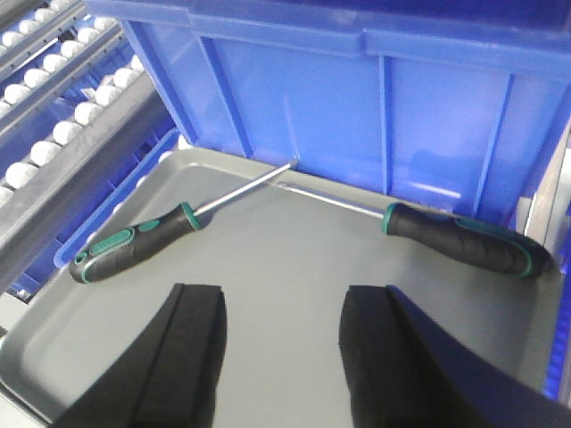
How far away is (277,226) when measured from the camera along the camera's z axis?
14.60 inches

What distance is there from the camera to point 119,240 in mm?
361

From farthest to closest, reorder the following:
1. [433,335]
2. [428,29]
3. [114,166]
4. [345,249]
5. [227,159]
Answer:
[114,166], [227,159], [345,249], [428,29], [433,335]

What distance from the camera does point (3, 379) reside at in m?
0.313

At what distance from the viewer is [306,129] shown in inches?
13.75

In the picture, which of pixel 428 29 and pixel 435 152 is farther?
pixel 435 152

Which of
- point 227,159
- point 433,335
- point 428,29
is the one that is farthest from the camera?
point 227,159

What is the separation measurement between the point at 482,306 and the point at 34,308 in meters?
0.332

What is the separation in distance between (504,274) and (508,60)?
0.158 metres

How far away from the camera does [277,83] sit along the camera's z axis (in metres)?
0.323

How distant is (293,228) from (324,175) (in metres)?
0.058

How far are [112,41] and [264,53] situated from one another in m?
0.508

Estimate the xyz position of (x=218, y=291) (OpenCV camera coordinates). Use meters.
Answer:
(-0.016, 0.023, 0.107)

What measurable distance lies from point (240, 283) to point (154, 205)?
0.425 ft

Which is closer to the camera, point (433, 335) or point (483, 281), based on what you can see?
point (433, 335)

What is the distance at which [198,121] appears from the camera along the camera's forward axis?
0.421 m

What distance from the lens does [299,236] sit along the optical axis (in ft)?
1.181

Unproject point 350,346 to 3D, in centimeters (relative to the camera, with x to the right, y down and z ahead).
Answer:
(1.5, 3.4, 10.2)

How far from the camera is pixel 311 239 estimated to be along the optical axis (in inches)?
14.01

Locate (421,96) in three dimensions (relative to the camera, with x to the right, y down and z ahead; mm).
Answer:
(81, -61, 267)

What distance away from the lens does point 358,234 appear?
350mm

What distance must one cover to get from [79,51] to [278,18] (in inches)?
20.63

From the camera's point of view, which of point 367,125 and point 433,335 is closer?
point 433,335
